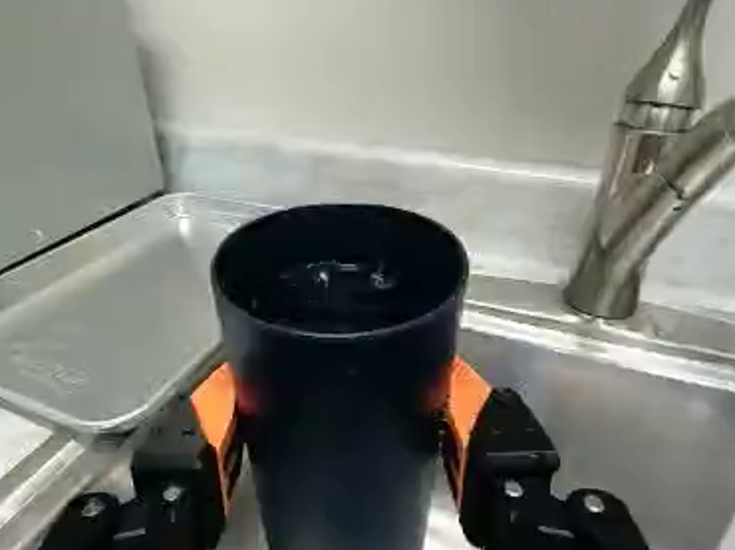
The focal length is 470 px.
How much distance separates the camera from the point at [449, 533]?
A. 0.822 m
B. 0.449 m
B.
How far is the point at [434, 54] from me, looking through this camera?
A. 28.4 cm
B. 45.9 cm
B.
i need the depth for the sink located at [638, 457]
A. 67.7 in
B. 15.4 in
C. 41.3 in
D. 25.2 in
B.
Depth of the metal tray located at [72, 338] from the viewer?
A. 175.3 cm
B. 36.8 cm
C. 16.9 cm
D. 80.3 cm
B.
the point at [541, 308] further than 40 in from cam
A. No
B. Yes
A.
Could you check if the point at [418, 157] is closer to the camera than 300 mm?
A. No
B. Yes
A.
